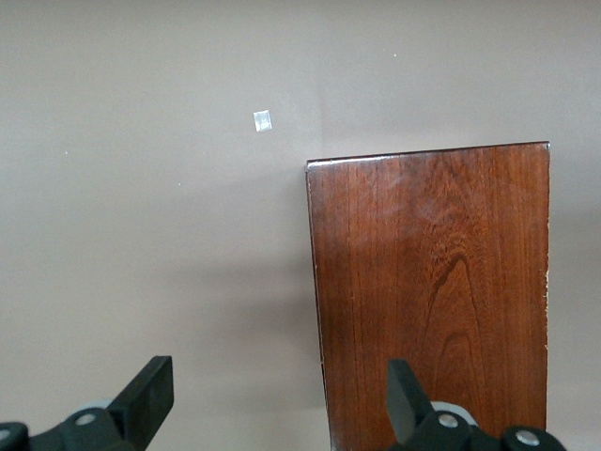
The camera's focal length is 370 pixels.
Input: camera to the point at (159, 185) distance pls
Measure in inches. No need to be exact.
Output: Estimated at 23 in.
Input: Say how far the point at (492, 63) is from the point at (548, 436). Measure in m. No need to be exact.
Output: My estimate is 0.61 m.
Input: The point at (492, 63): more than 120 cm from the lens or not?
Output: Nope.
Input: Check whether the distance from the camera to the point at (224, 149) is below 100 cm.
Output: Yep.
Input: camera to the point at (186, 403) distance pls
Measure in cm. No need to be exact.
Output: About 63 cm from the camera.
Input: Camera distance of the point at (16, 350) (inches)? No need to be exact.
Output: It's 24 in away.
